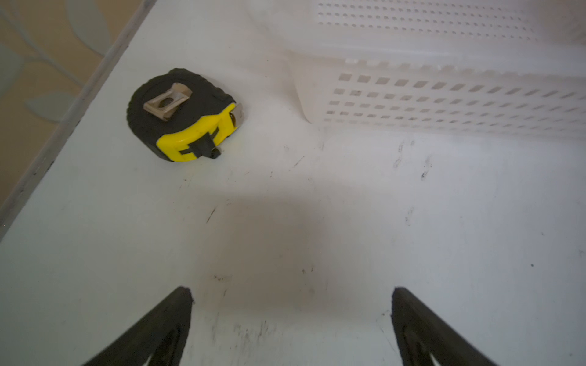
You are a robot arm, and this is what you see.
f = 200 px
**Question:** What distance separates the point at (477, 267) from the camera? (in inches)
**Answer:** Maybe 5.8 inches.

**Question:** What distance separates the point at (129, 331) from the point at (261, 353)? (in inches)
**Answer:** Best guess: 3.4 inches.

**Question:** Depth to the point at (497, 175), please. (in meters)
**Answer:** The point at (497, 175) sits about 0.173 meters away.

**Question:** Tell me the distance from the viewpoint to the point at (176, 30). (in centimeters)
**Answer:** Maybe 22.2 centimeters.

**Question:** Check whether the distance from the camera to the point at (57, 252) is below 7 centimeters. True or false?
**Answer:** false

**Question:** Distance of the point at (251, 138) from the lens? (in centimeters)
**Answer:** Around 17.8 centimeters.

